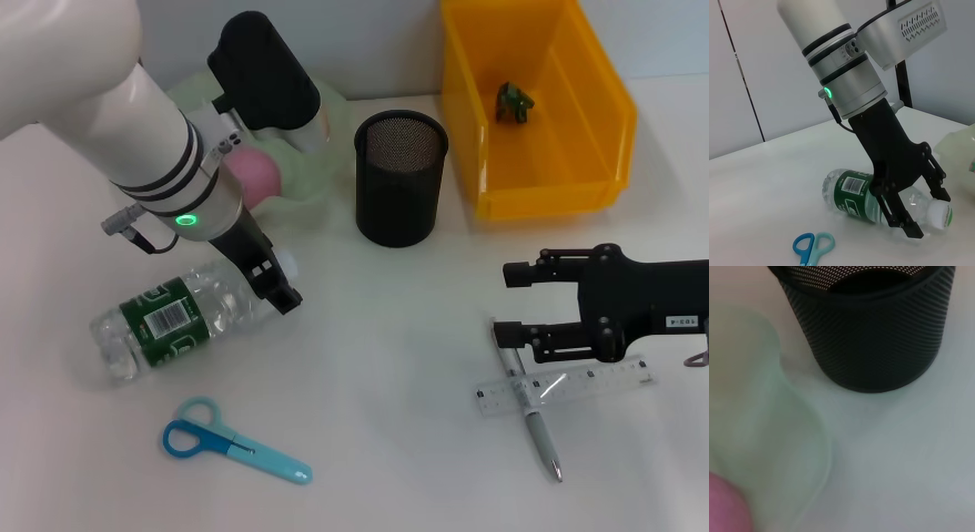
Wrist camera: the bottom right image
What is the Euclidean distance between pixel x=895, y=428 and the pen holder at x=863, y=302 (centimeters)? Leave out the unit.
10.2

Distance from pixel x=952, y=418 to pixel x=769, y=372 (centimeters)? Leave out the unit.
10.3

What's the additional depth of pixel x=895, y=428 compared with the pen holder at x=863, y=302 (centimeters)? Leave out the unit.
8.6

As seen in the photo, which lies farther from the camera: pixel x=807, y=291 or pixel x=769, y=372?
pixel x=769, y=372

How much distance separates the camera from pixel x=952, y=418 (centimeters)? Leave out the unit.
23.7

